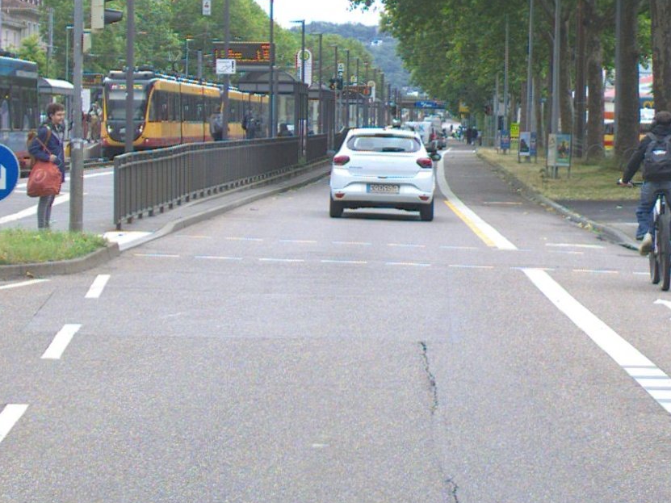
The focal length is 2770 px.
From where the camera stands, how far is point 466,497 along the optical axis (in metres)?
12.3

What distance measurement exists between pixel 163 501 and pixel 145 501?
16 cm

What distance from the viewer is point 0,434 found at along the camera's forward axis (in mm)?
14204

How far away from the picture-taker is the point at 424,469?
43.5 feet

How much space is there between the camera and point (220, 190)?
4742cm

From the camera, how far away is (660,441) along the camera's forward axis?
1470 centimetres

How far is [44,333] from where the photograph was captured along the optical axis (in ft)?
66.8

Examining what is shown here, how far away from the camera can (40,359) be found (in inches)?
725

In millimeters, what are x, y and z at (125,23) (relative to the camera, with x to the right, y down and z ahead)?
(-2516, -2729, 33191)

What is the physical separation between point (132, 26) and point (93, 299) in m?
9.78

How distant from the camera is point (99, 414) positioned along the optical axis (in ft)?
49.7

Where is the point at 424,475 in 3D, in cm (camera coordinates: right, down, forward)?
(42, 104, 1296)

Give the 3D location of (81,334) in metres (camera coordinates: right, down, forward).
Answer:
(-1.88, 0.60, 20.44)

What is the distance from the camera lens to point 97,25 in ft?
109
